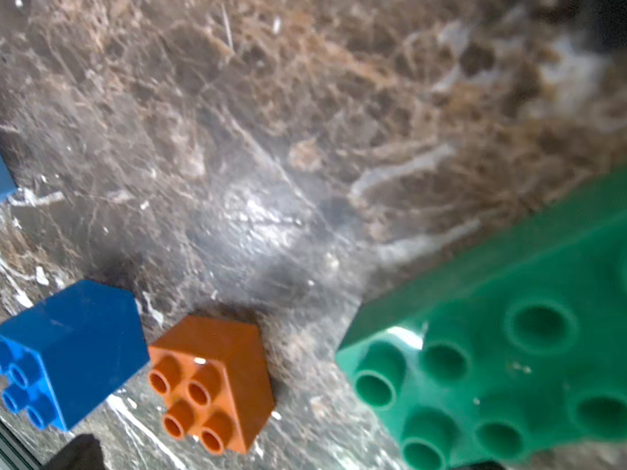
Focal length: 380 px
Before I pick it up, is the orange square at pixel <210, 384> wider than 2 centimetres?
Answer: Yes
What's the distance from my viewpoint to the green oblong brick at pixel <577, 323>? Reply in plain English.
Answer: The green oblong brick at pixel <577, 323> sits 5.6 centimetres from the camera.
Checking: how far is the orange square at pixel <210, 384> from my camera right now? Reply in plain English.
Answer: The orange square at pixel <210, 384> is at a depth of 10.7 centimetres.
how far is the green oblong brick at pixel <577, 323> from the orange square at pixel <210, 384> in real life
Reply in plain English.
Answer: Measured point to point, the orange square at pixel <210, 384> and the green oblong brick at pixel <577, 323> are 8.6 centimetres apart.
